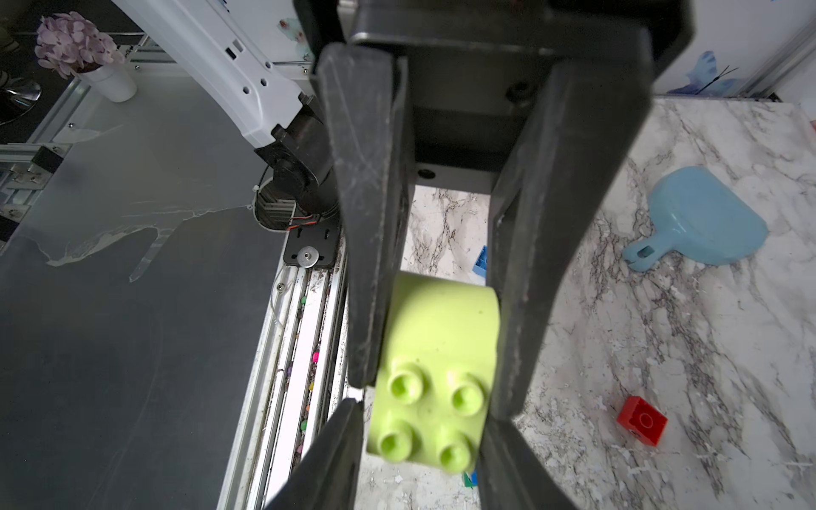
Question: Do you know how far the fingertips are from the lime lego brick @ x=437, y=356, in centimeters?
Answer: About 3.1 centimeters.

